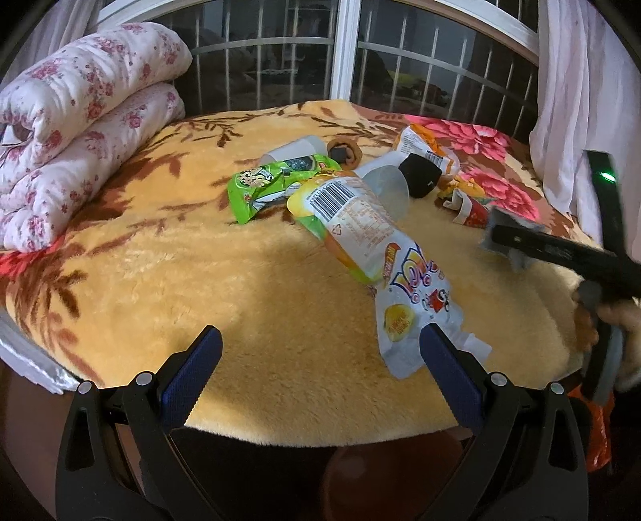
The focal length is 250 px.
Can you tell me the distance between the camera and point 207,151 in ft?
1.131

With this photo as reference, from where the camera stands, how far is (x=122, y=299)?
14.4 cm

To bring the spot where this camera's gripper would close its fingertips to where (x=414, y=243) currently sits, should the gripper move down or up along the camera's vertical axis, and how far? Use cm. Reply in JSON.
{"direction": "up", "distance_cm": 4.4}

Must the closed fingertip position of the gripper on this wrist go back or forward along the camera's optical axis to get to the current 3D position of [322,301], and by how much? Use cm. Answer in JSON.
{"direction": "forward", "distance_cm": 3.9}

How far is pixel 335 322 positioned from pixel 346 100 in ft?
2.095

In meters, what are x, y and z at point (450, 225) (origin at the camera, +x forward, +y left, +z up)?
(0.289, -0.167, 0.046)

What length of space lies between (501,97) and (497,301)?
0.918m

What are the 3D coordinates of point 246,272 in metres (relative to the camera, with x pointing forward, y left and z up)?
(0.181, 0.058, -0.009)

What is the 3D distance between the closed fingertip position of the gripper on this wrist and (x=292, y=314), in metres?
0.036

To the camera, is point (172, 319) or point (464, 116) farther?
point (464, 116)

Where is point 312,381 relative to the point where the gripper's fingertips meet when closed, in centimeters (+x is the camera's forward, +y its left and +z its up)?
(0.4, 0.6, -3.7)

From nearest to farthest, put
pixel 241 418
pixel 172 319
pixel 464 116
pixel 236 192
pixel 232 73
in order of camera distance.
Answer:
pixel 241 418 → pixel 172 319 → pixel 236 192 → pixel 232 73 → pixel 464 116

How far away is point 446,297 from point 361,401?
8.2 centimetres

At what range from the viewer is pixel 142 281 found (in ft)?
0.523

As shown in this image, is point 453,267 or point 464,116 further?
point 464,116

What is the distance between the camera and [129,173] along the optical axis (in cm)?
31.3

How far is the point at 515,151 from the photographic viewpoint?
1.848 ft

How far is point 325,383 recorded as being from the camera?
0.134 m

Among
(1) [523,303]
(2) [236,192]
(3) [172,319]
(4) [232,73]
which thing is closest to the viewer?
(3) [172,319]

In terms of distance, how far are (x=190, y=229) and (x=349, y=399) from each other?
205 millimetres

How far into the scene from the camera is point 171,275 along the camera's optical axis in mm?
169

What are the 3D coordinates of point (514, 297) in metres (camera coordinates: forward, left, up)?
(0.178, -0.180, -0.034)

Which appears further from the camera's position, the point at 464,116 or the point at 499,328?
the point at 464,116

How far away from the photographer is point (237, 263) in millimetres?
187

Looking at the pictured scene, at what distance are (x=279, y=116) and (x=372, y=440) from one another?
0.610m

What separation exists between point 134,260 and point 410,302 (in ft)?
0.733

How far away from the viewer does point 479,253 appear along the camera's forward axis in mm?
230
